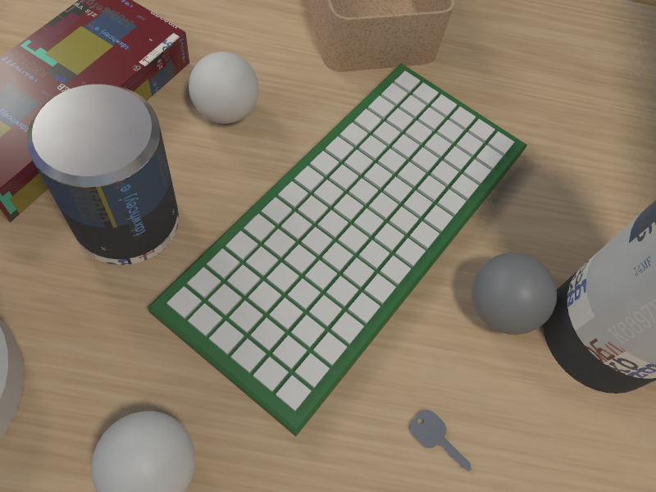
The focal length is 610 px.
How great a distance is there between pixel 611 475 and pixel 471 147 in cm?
25.8

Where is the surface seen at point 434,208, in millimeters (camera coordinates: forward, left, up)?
(461, -80, 28)

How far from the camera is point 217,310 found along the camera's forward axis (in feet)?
1.341

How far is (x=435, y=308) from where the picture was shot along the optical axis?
17.38 inches

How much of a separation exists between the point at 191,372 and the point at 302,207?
142mm

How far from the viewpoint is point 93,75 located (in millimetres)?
460

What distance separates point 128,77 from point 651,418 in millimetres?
452

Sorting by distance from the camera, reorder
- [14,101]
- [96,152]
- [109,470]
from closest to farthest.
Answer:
[109,470] → [96,152] → [14,101]

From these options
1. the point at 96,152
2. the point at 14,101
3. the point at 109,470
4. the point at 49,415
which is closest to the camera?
the point at 109,470

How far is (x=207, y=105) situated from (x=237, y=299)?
0.155 metres

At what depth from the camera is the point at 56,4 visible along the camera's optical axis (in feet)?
1.765

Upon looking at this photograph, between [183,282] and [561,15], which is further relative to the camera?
[561,15]

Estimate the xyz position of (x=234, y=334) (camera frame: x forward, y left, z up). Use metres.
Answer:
(0.399, 0.062, -0.058)

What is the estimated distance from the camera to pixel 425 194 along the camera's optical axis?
0.467 meters

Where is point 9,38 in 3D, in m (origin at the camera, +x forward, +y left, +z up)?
(0.515, 0.270, 0.176)

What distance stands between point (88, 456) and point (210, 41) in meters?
0.353

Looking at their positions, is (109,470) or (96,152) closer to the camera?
(109,470)

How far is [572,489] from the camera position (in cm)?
39.3

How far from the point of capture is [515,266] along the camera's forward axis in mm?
401

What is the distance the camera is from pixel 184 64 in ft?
1.692

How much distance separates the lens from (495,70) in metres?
0.557

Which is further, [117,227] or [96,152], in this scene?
[117,227]

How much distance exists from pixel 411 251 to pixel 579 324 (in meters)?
0.122
